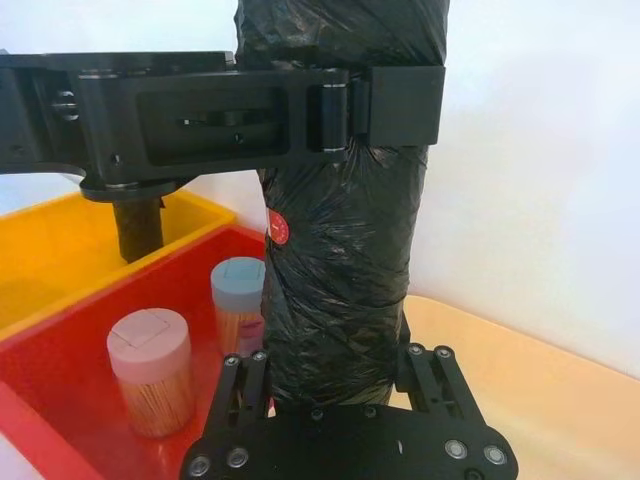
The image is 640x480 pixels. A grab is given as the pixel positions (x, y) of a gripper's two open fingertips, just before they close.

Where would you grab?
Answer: [[98, 382], [206, 348]]

